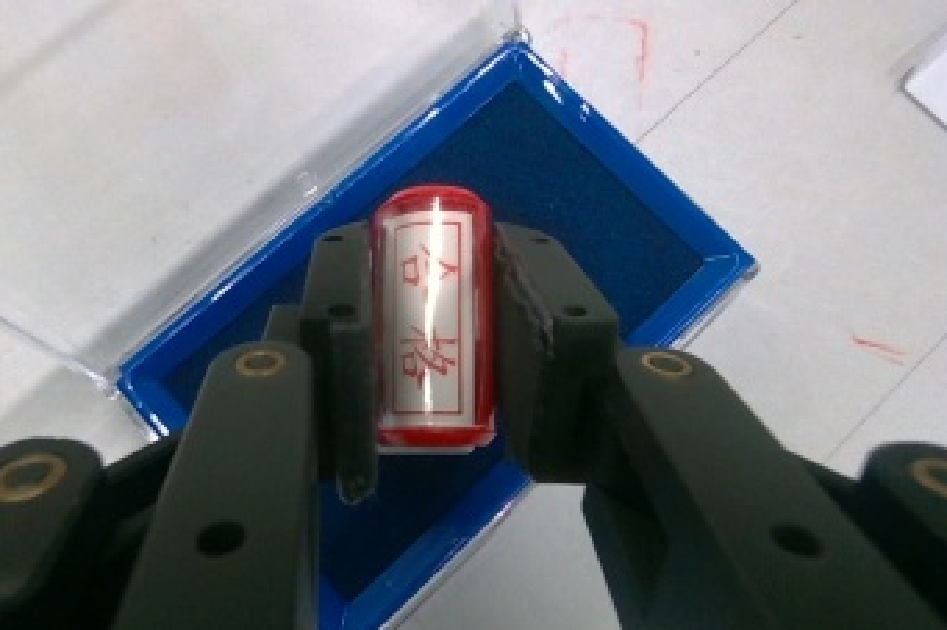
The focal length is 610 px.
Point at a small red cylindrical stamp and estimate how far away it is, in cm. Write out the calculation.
Pixel: (431, 223)
Edge pixels: (433, 187), (433, 448)
Size in the image = 448 − 187 = 261 px
Physical size ≈ 4.7 cm
Depth = focal length × physical size ÷ size in the image = 610 × 4.7 ÷ 261 = 11.0 cm
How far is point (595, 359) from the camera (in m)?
0.083
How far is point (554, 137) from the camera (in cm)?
15.2
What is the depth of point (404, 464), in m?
0.137
